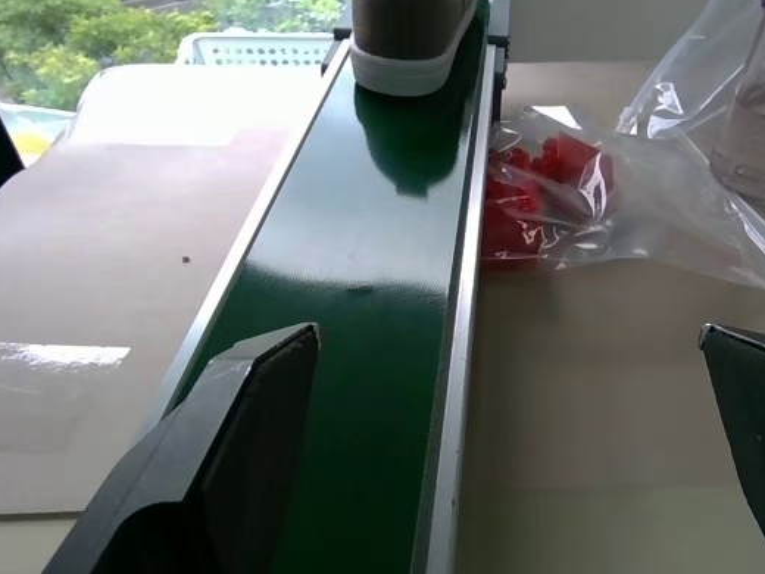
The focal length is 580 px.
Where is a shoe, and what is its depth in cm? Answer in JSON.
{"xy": [414, 6], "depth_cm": 26.6}
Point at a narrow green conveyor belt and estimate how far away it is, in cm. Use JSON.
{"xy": [352, 255], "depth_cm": 21.0}
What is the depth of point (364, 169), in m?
0.247
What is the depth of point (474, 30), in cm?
34.5
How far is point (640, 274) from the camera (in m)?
0.305
